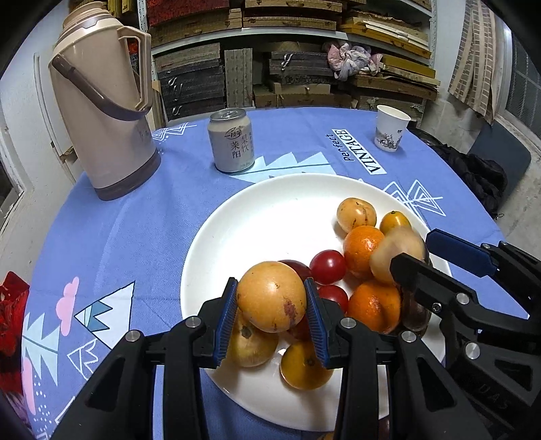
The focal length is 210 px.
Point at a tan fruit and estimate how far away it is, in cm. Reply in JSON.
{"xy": [271, 293], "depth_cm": 9.9}
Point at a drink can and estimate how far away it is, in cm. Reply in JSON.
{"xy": [230, 126], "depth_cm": 25.3}
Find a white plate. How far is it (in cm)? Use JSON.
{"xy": [284, 217], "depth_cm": 23.3}
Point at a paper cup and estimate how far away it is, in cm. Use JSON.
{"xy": [391, 123], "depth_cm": 30.8}
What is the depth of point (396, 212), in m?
0.191
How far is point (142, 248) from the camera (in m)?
0.223
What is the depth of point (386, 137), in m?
0.339
